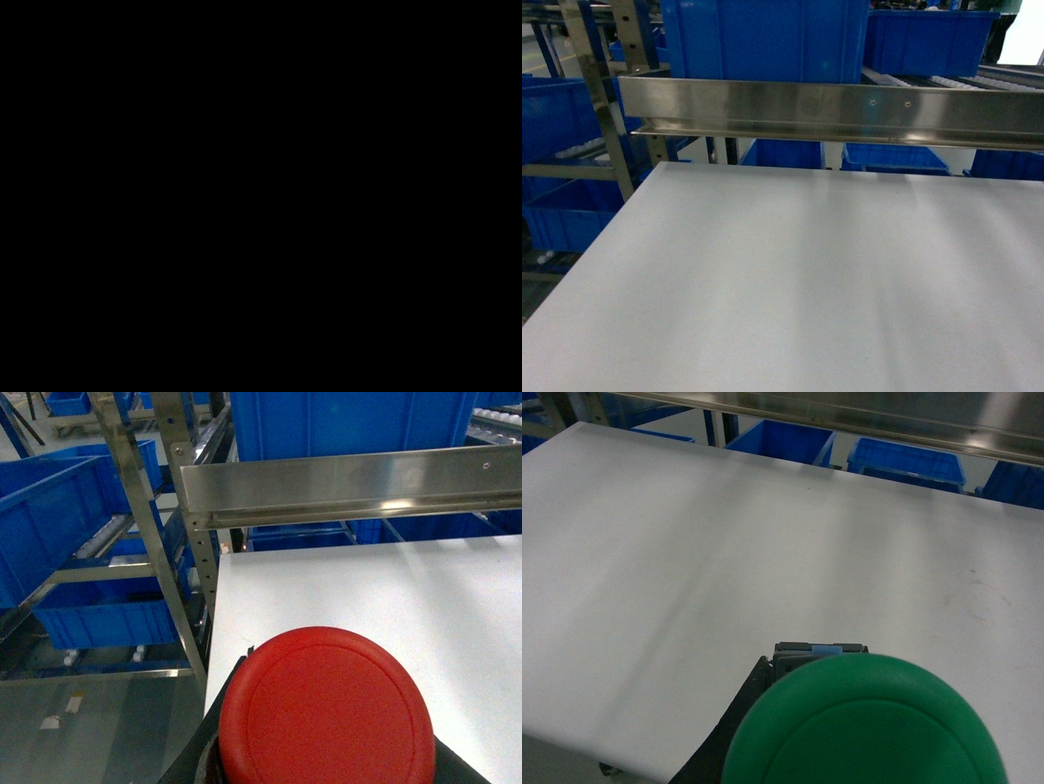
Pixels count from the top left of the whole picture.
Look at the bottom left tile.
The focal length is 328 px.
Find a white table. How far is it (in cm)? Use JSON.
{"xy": [392, 587], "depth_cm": 52.5}
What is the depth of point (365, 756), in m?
0.06
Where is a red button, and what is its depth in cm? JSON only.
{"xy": [326, 706], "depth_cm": 6.3}
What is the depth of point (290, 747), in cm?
6.0
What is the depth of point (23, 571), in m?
0.59
